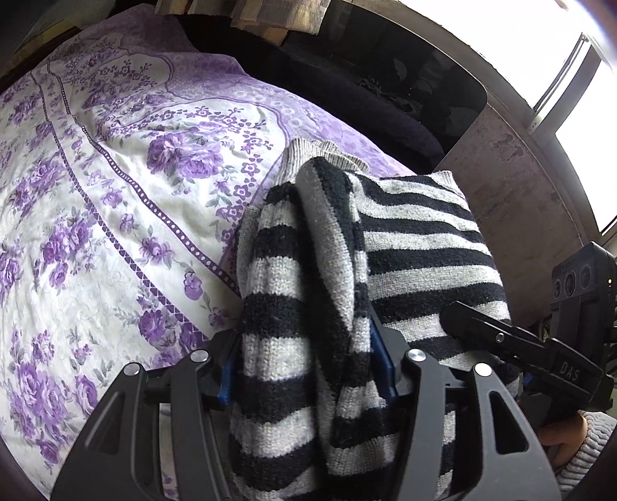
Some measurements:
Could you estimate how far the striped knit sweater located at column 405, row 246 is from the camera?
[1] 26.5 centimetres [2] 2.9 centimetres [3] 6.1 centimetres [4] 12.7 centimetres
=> 4
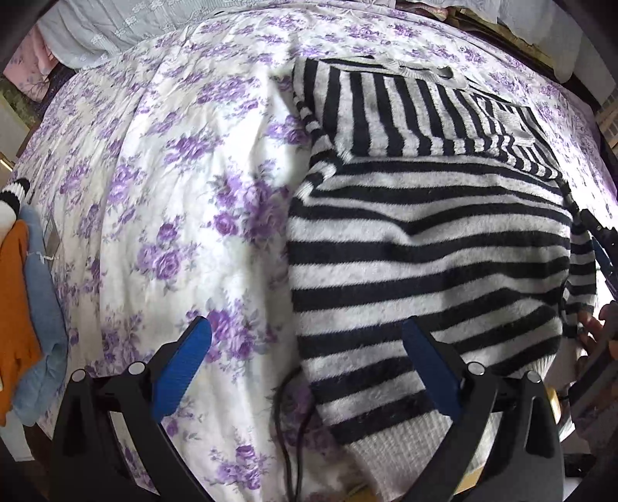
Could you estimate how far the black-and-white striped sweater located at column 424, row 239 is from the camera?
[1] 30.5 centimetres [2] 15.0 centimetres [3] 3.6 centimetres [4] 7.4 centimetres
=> 2
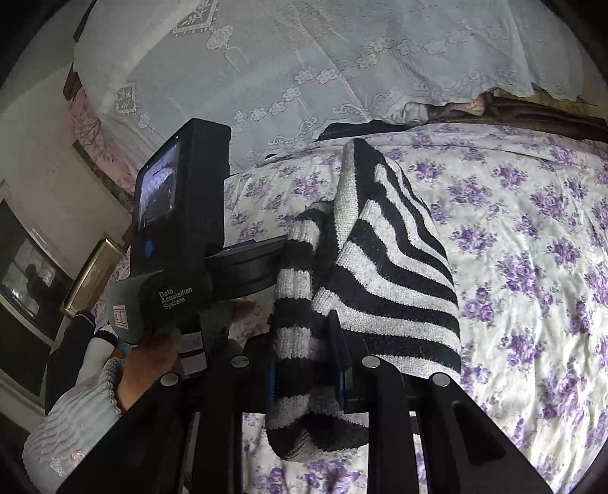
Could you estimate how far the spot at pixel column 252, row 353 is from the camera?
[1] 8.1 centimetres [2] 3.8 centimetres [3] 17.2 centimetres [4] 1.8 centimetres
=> 1
